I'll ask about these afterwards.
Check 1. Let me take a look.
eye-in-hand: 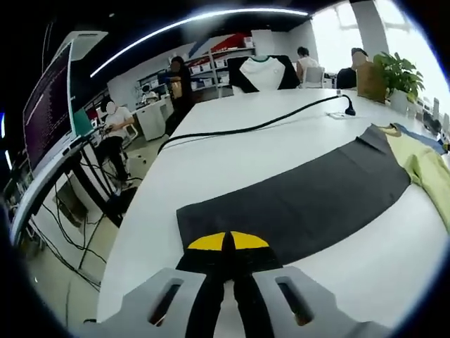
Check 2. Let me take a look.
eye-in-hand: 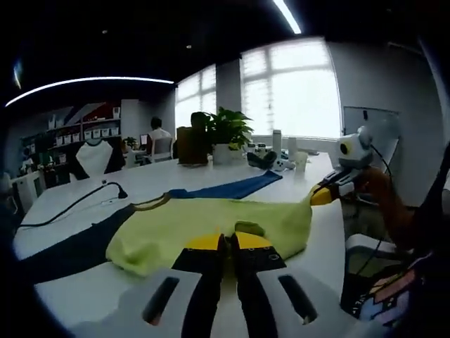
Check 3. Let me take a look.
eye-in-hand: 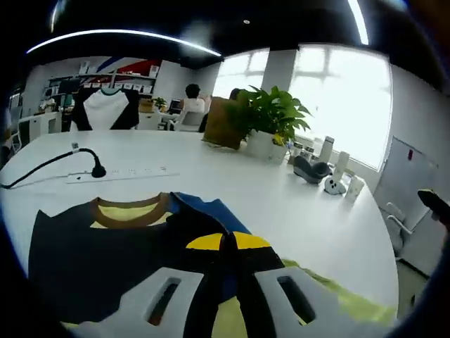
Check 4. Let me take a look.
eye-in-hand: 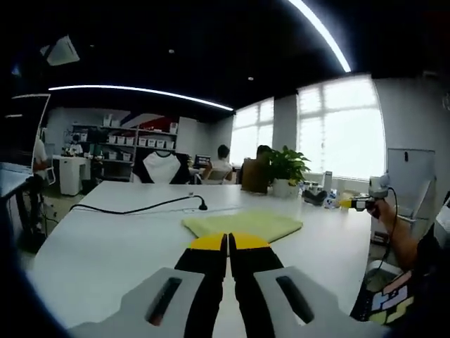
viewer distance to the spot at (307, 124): 253.7 centimetres.
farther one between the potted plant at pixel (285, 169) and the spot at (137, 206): The potted plant at pixel (285, 169).
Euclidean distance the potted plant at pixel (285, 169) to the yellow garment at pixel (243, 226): 66.0 centimetres.
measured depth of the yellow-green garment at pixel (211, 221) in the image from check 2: 29.4 centimetres.
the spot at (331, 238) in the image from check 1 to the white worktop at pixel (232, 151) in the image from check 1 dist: 19.1 centimetres.
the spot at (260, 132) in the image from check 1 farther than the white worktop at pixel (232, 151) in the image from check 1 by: 4.4 centimetres.
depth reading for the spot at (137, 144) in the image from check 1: 301.6 centimetres.
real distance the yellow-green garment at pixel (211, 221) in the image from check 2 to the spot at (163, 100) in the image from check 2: 520.3 centimetres.
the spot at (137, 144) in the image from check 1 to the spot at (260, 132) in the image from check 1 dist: 359.4 centimetres.
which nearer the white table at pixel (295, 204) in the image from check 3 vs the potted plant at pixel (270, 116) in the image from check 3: The white table.
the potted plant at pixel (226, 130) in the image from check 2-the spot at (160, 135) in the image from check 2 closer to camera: The potted plant at pixel (226, 130) in the image from check 2.
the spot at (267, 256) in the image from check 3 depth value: 7.1 centimetres.
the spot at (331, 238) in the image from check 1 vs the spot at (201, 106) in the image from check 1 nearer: The spot at (331, 238) in the image from check 1.
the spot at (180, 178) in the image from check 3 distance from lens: 33.0 centimetres.
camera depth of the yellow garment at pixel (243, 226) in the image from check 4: 44.9 centimetres.
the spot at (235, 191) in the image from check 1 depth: 16.2 centimetres.
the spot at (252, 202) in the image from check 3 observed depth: 30.1 centimetres.
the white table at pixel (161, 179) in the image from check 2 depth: 61.4 centimetres.
